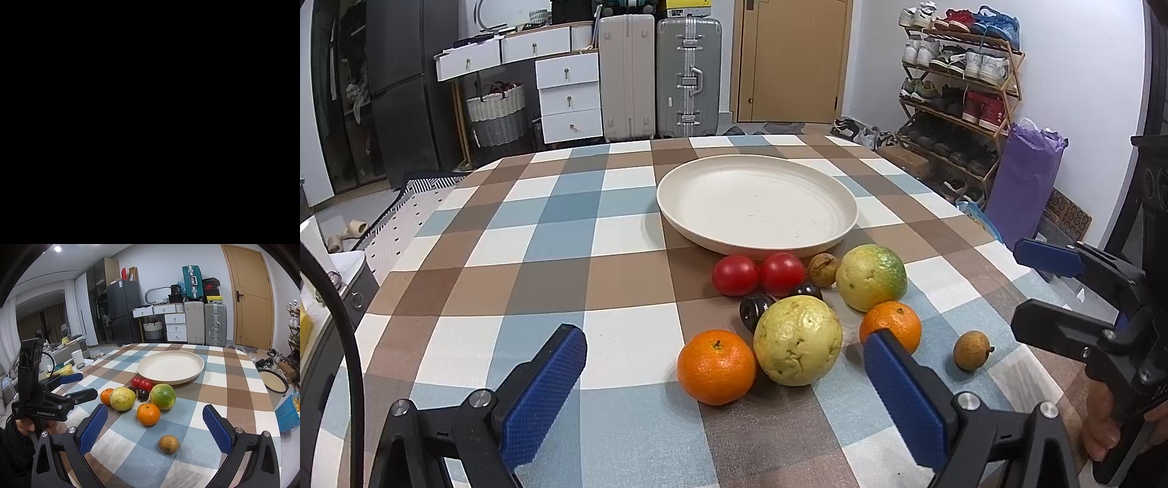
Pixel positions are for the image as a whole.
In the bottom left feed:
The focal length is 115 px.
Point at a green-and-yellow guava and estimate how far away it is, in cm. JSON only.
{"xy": [162, 396], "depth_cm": 19.4}
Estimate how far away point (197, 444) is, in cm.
14.4
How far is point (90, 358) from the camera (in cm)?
182.2
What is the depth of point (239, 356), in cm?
37.1
